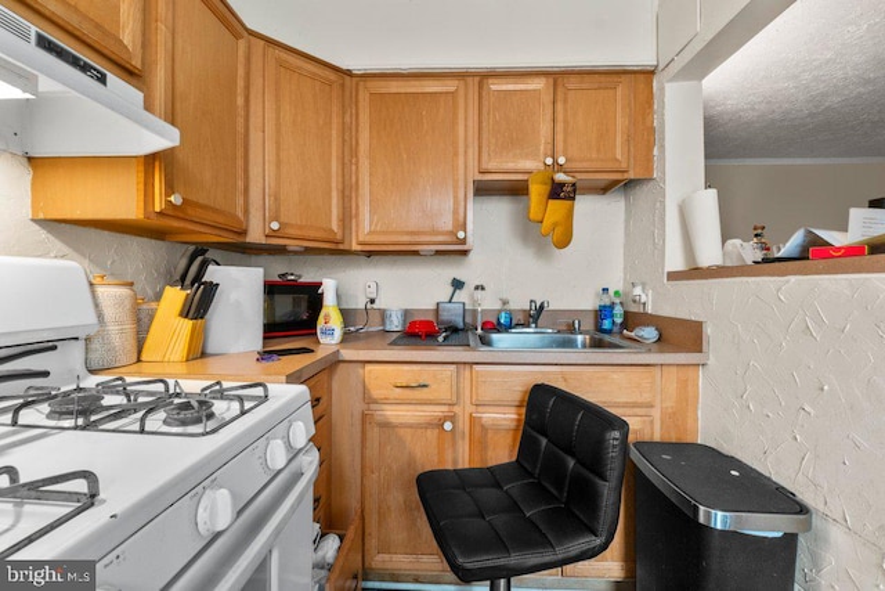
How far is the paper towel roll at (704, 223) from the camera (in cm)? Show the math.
Edges: (698, 190), (707, 267)
True size ≈ 28.9 cm
Apparent size = √((707 - 698)² + (267 - 190)²) = 78 px
Focal length ≈ 400 px
Depth = focal length × true size / apparent size = 400 × 28.9 / 78 = 148.2 cm
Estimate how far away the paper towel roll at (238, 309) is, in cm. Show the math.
Edges: (234, 266), (234, 353)
True size ≈ 31.1 cm
Apparent size = 353 - 266 = 87 px
Depth = focal length × true size / apparent size = 400 × 31.1 / 87 = 143.0 cm
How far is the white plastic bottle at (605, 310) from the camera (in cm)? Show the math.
Edges: (605, 287), (604, 333)
True size ≈ 23.2 cm
Apparent size = √((605 - 604)² + (333 - 287)²) = 46 px
Depth = focal length × true size / apparent size = 400 × 23.2 / 46 = 201.7 cm
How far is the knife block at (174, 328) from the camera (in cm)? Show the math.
Edges: (172, 286), (172, 363)
True size ≈ 23.7 cm
Apparent size = 363 - 286 = 77 px
Depth = focal length × true size / apparent size = 400 × 23.7 / 77 = 123.1 cm
